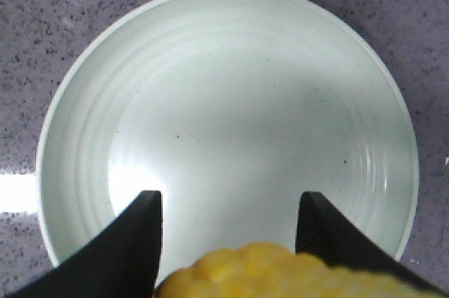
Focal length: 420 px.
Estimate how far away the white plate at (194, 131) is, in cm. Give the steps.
Real size ≈ 19.2 cm
Endpoints: (38, 146), (407, 112)
Apparent size = √((407 - 38)² + (146 - 112)²) = 371 px
Depth = focal length × real size / apparent size = 420 × 19.2 / 371 = 21.7 cm
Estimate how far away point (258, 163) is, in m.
0.24
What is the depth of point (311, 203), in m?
0.11
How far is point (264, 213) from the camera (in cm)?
24.6
